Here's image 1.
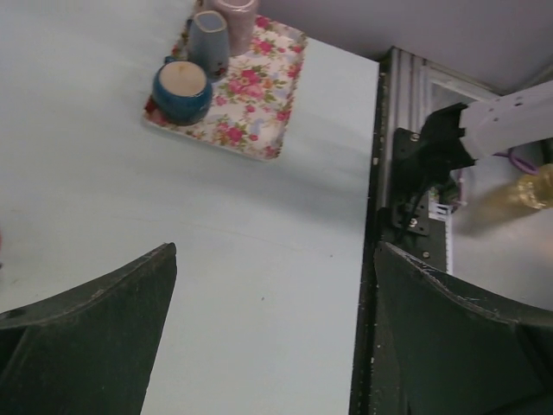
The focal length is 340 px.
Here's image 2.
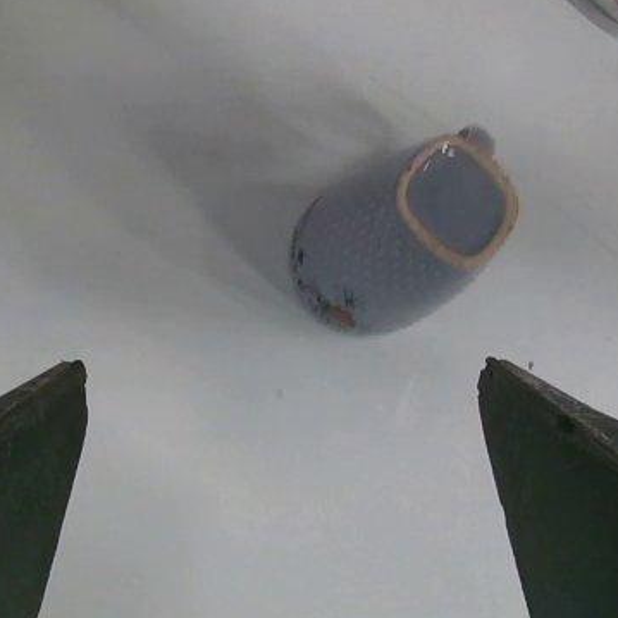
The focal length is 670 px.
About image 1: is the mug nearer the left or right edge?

Left.

